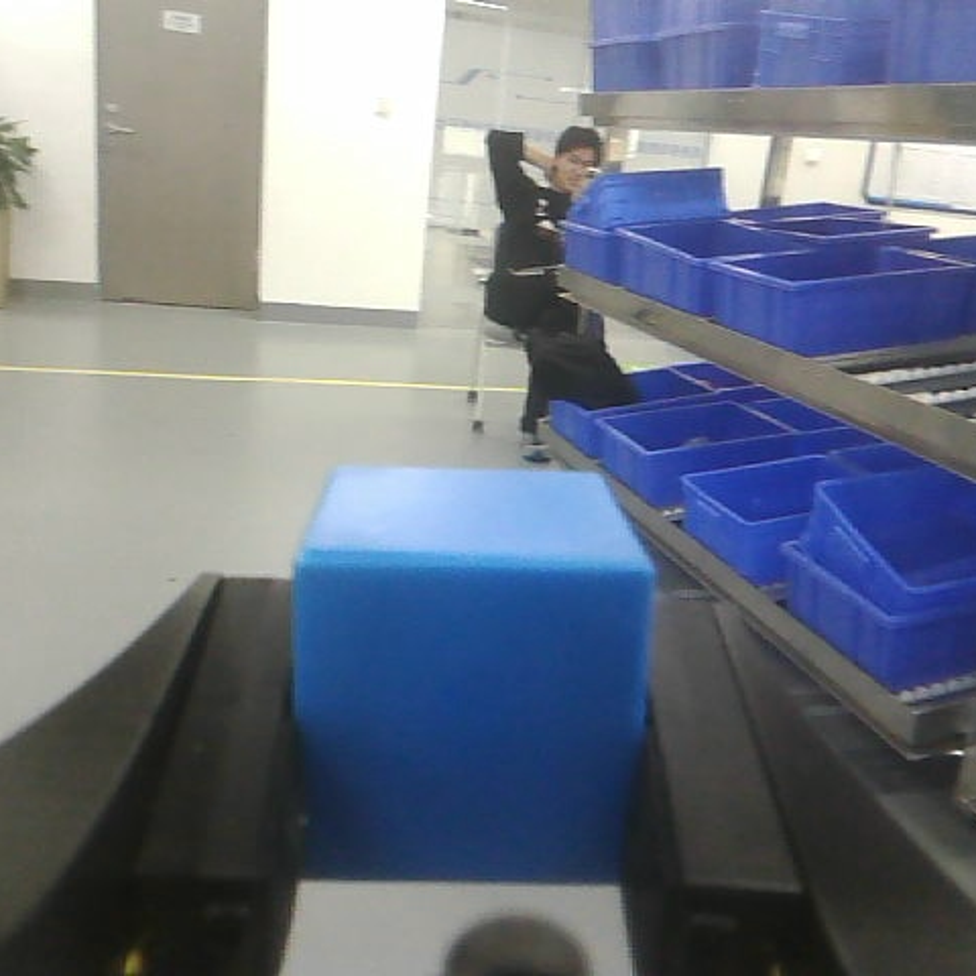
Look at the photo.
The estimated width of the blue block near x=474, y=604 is 1.2 inches.
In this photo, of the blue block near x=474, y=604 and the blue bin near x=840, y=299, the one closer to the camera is the blue block.
